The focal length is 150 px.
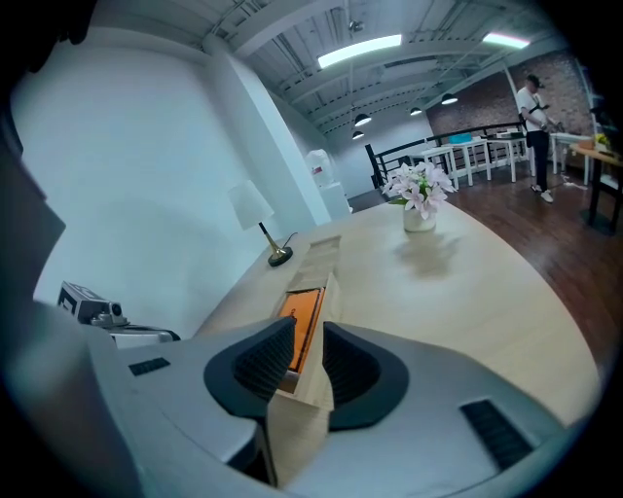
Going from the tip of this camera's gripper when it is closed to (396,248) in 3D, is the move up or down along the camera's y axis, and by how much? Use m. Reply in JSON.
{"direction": "up", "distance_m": 0.048}

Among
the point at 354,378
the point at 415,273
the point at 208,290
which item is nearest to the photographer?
the point at 354,378

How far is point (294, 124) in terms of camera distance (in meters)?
2.850

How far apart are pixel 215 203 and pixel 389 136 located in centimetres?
578.9

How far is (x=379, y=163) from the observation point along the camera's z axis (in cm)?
332.4

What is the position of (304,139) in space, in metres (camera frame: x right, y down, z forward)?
(-0.142, -2.606, 3.099)

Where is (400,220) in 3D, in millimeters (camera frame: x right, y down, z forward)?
(347, -103, 508)

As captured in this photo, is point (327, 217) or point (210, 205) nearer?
point (210, 205)

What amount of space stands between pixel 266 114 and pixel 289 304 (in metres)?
1.393

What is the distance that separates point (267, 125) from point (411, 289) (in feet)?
4.263

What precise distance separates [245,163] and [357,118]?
13.726ft

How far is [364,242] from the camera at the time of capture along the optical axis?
50.2 cm

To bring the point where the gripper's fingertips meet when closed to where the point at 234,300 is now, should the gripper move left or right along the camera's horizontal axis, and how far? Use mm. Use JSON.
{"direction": "left", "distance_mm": 319}

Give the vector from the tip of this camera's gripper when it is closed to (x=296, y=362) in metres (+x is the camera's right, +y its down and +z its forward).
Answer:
(-0.012, 0.107, 0.066)

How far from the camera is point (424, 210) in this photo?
1.084 feet

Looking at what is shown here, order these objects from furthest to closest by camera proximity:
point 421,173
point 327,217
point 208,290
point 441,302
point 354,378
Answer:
point 327,217 → point 208,290 → point 421,173 → point 441,302 → point 354,378

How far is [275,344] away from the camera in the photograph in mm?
79

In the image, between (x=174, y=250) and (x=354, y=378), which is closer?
(x=354, y=378)

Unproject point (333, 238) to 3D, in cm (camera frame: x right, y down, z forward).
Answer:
(7.6, -2.7, 47.4)

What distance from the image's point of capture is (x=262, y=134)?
0.936m

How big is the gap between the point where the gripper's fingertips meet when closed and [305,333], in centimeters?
13.0

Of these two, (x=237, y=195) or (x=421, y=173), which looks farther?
(x=237, y=195)

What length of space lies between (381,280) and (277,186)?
1.087 metres

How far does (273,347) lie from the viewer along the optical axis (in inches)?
3.00

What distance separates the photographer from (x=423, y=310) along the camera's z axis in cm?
21.5

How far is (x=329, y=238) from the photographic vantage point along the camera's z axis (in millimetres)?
487

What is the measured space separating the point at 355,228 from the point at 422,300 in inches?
17.41
